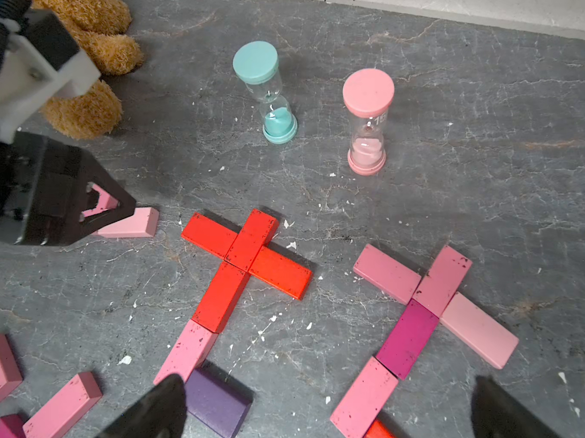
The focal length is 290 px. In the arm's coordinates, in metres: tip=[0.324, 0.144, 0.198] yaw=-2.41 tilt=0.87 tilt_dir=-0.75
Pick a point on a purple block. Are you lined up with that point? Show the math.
Purple block: pixel (409, 337)
Where the gripper would land if lowered vertically: (352, 368)
Error right in the image ~ 0.050 m
Error up in the image ~ 0.025 m
Image right, in the arm's axes = (cos(yaw), sin(yaw)) = (cos(-2.41), sin(-2.41)) = (-0.744, -0.668)
Image up, in the arm's axes = (-sin(yaw), cos(yaw)) = (0.668, -0.744)
Move = error right * image right + error up * image up = 0.050 * (-0.744, -0.668) + 0.025 * (0.668, -0.744) = (-0.021, -0.052) m
New position = tip + move = (0.324, 0.144) + (-0.021, -0.052) = (0.303, 0.092) m
Length of the move = sqrt((-0.021)**2 + (-0.052)**2) = 0.056 m
Lined up (within 0.02 m)? 0.056 >= 0.02, so no
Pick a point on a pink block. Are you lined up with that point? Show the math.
Pink block: pixel (371, 389)
Where the gripper would land if lowered vertically: (352, 368)
Error right in the image ~ 0.016 m
Error up in the image ~ -0.014 m
Image right, in the arm's axes = (cos(yaw), sin(yaw)) = (cos(-2.41), sin(-2.41)) = (-0.744, -0.668)
Image up, in the arm's axes = (-sin(yaw), cos(yaw)) = (0.668, -0.744)
Move = error right * image right + error up * image up = 0.016 * (-0.744, -0.668) + (-0.014) * (0.668, -0.744) = (-0.021, 0.000) m
New position = tip + move = (0.324, 0.144) + (-0.021, 0.000) = (0.303, 0.144) m
Length of the move = sqrt((-0.021)**2 + 0.000**2) = 0.021 m
Lined up (within 0.02 m)? 0.021 >= 0.02, so no
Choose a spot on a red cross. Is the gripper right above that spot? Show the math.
Red cross: pixel (242, 249)
Where the gripper would land if lowered vertically: (352, 368)
Error right in the image ~ -0.112 m
Error up in the image ~ 0.103 m
Image right, in the arm's axes = (cos(yaw), sin(yaw)) = (cos(-2.41), sin(-2.41)) = (-0.744, -0.668)
Image up, in the arm's axes = (-sin(yaw), cos(yaw)) = (0.668, -0.744)
Move = error right * image right + error up * image up = -0.112 * (-0.744, -0.668) + 0.103 * (0.668, -0.744) = (0.152, -0.002) m
New position = tip + move = (0.324, 0.144) + (0.152, -0.002) = (0.476, 0.142) m
Length of the move = sqrt(0.152**2 + (-0.002)**2) = 0.152 m
Lined up (within 0.02 m)? 0.152 >= 0.02, so no
